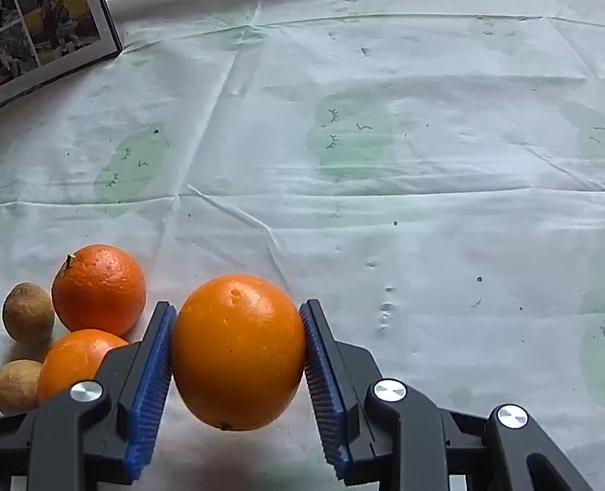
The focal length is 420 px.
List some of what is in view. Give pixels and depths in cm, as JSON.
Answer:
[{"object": "round table", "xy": [445, 139], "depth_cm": 19.6}]

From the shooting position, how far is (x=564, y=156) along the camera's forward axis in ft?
0.583

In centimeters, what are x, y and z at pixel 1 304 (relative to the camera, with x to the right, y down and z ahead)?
(-15.1, 3.4, 17.1)

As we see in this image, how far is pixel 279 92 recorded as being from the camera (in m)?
0.240

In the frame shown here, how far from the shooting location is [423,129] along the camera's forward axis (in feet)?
0.666

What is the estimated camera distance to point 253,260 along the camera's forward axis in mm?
170

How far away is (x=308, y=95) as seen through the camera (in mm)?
233

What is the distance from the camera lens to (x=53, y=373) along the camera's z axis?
0.375 feet

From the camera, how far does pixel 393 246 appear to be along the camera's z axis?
0.164 meters

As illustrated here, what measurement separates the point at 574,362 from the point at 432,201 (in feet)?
0.299

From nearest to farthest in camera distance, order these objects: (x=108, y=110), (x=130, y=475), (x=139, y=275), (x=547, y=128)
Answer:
(x=130, y=475) → (x=139, y=275) → (x=547, y=128) → (x=108, y=110)

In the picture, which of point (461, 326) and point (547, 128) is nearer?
point (461, 326)

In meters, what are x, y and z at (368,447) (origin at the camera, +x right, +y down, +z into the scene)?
(0.014, 0.038, 0.072)

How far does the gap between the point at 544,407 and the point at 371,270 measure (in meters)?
0.084

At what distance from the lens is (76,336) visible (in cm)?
12.5

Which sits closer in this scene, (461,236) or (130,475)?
(130,475)

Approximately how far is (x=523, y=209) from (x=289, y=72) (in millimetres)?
167

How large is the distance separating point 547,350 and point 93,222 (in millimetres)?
215
